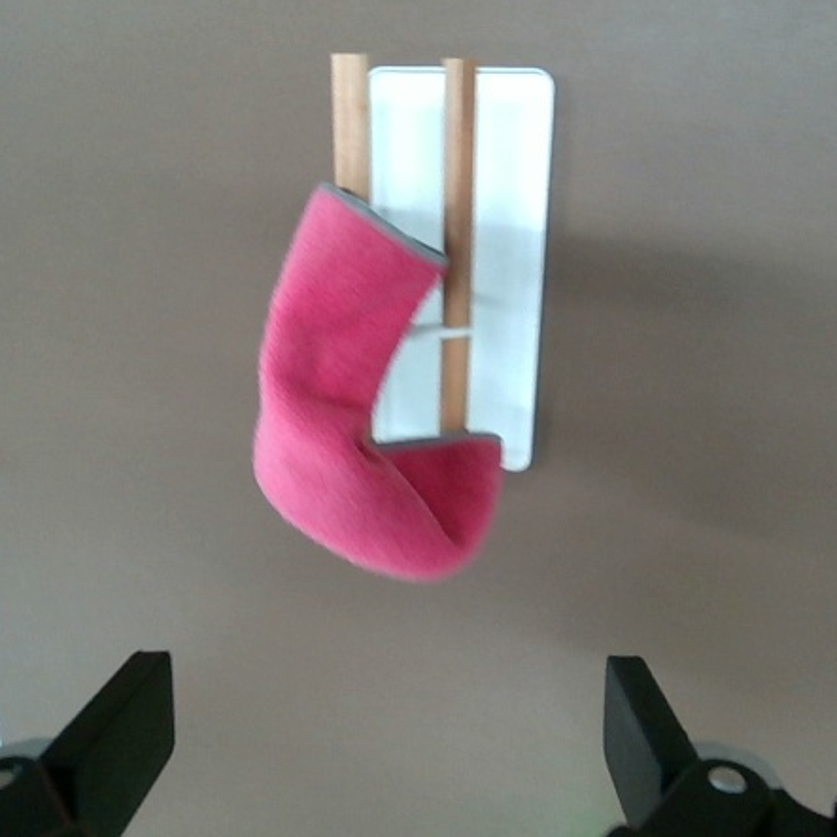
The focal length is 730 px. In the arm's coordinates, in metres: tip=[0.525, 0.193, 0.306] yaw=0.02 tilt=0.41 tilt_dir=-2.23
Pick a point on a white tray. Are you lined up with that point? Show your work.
White tray: pixel (514, 99)
Going straight down, the gripper lands at: (552, 298)
Gap right in the image ≈ -0.024 m
Gap up in the image ≈ 0.111 m
Image right, in the arm's axes = (cos(yaw), sin(yaw)) = (cos(0.02), sin(0.02)) = (1.000, 0.020)
Image up, in the arm's axes = (-sin(yaw), cos(yaw)) = (-0.020, 1.000)
Move = gap right × image right + gap up × image up = -0.024 × (1.000, 0.020) + 0.111 × (-0.020, 1.000) = (-0.026, 0.111) m
Target = tip + move = (0.525, 0.193) + (-0.026, 0.111) = (0.499, 0.304) m
Distance to move = √((-0.026)² + 0.111²) = 0.114 m
Lined up (within 0.02 m)? 0.114 ≥ 0.02, so no
